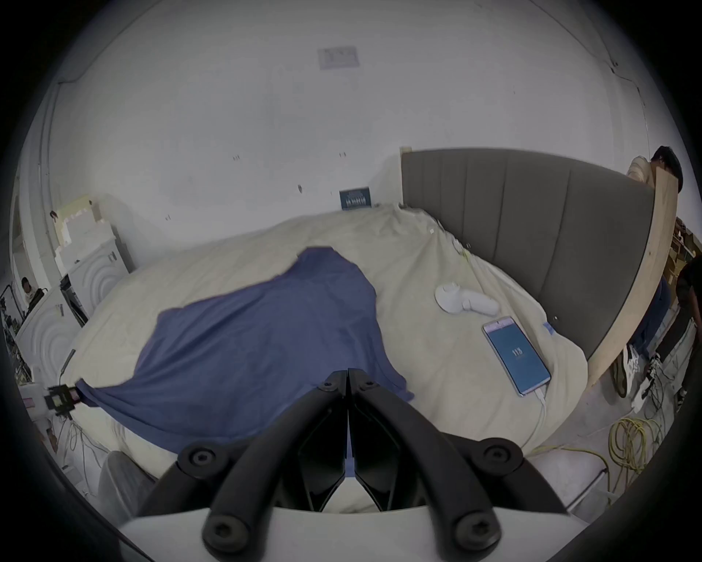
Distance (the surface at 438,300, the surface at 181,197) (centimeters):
152.7
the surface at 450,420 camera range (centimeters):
21.3
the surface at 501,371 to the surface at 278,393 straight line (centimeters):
34.9
